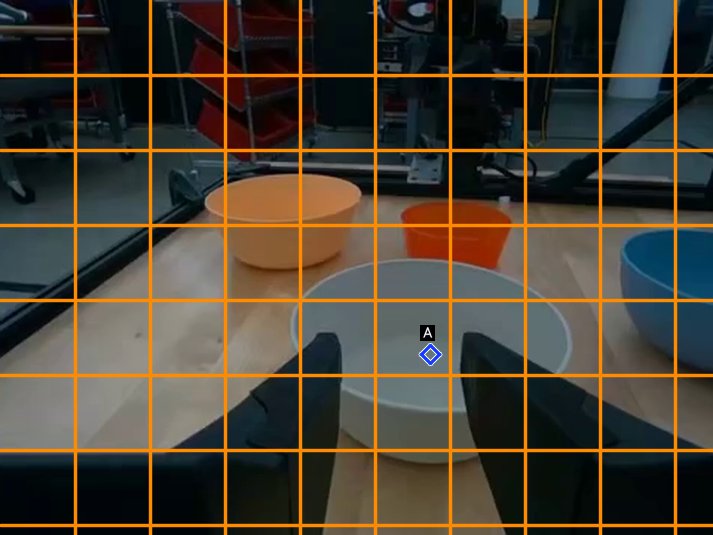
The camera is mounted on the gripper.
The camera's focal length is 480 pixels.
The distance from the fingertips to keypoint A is 10.3 in.
